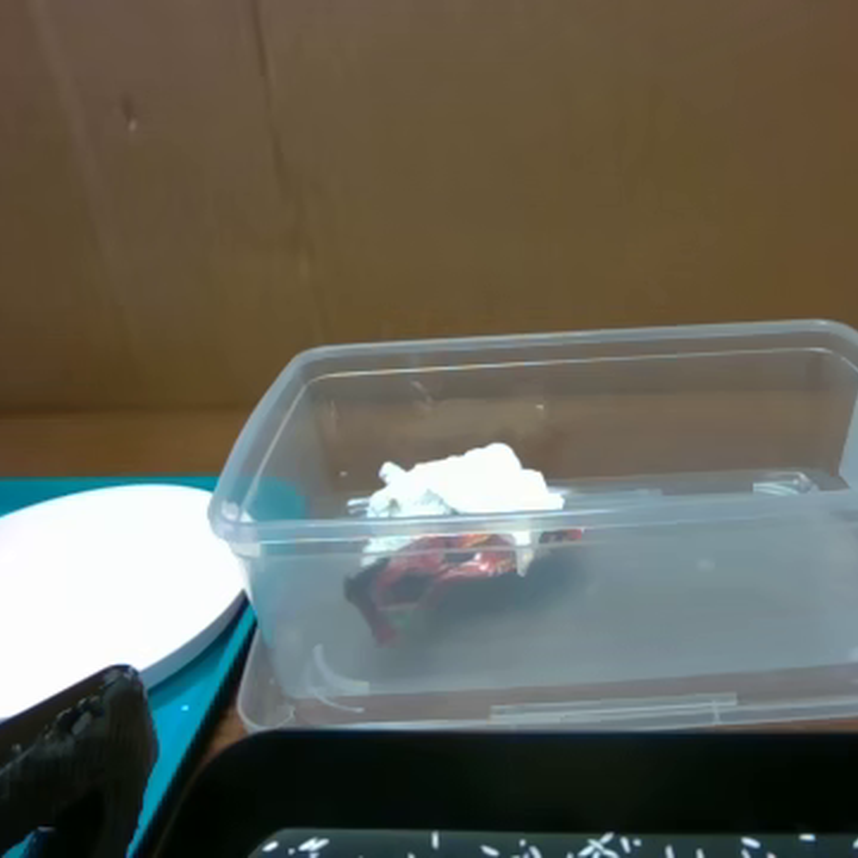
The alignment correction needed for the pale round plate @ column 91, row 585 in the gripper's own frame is 229 millimetres left and 176 millimetres down.
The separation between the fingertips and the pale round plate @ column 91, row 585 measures 391 millimetres.
